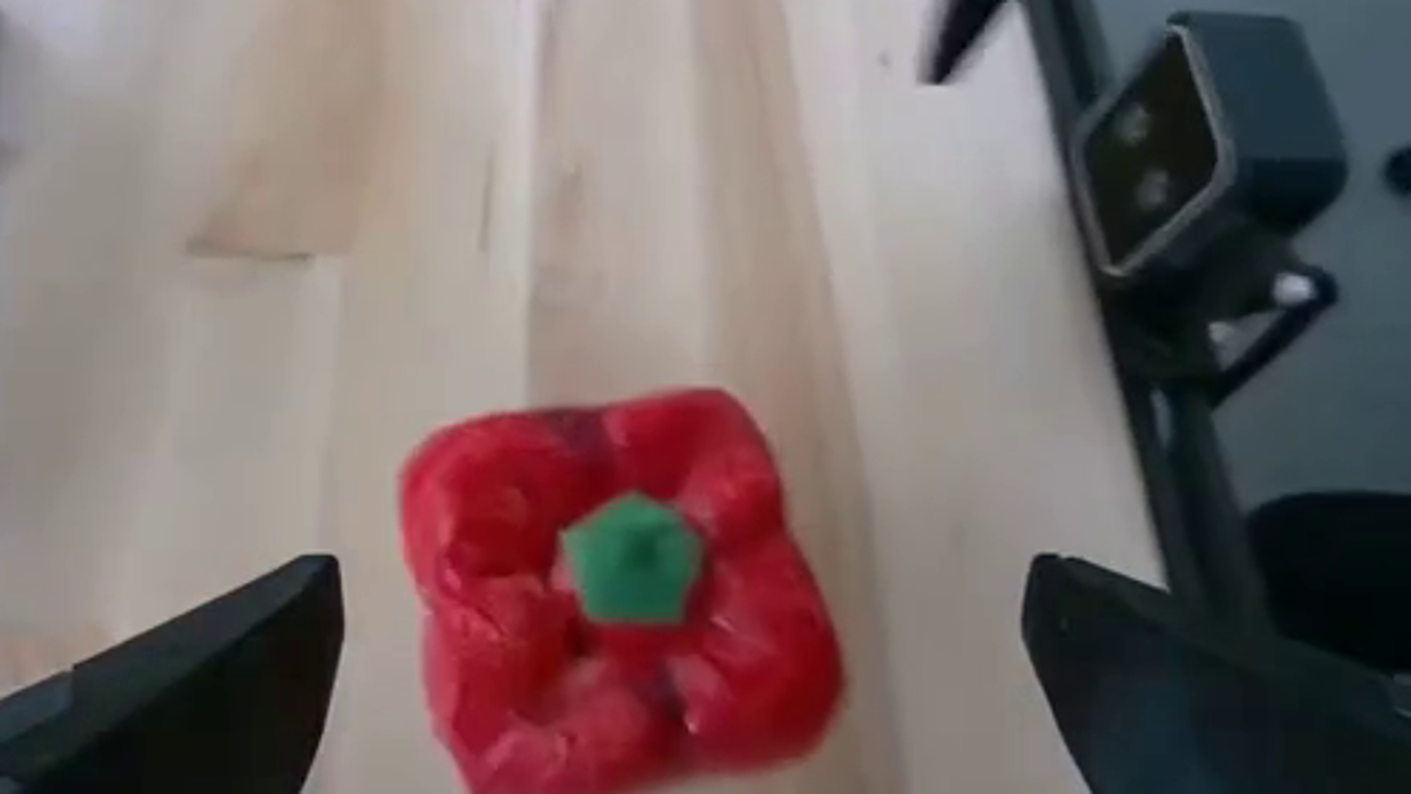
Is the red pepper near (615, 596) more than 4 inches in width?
nope

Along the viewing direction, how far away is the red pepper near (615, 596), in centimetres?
That's 13.6 centimetres.

